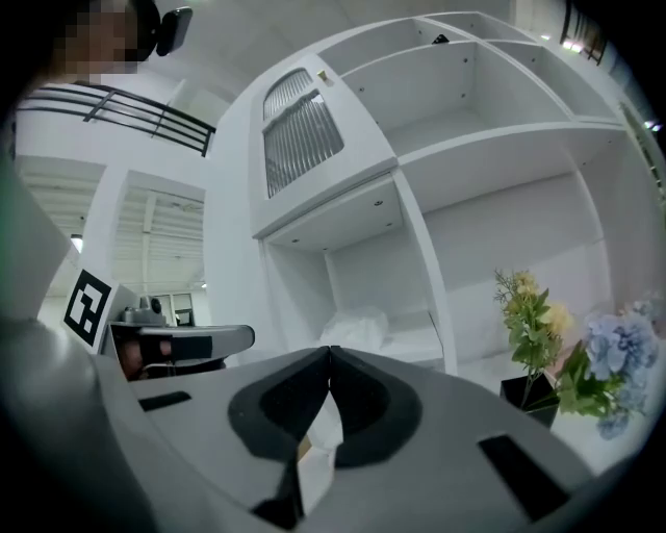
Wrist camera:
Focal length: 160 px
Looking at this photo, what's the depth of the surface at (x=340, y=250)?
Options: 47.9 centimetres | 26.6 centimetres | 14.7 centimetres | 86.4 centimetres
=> 47.9 centimetres
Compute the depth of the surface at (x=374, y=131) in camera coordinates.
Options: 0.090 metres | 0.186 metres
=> 0.186 metres
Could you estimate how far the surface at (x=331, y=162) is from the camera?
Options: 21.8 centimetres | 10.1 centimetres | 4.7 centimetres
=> 21.8 centimetres
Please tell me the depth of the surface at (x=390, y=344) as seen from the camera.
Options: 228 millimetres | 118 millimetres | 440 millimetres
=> 228 millimetres
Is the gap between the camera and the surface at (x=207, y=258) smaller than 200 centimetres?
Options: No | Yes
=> Yes
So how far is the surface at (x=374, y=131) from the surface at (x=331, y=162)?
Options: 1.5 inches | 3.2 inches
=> 3.2 inches
